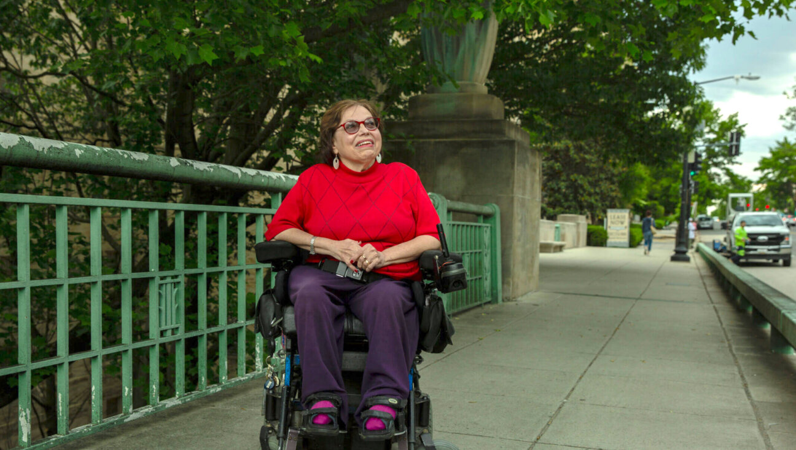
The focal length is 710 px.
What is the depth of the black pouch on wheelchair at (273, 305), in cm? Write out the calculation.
Opposite edges: (284, 271), (268, 340)
Actual size ~ 28.6 cm
Size in pixels = sqrt((284 - 268)**2 + (340 - 271)**2) = 71 px
Depth = focal length * actual size / size in pixels = 710 * 28.6 / 71 = 286.0 cm
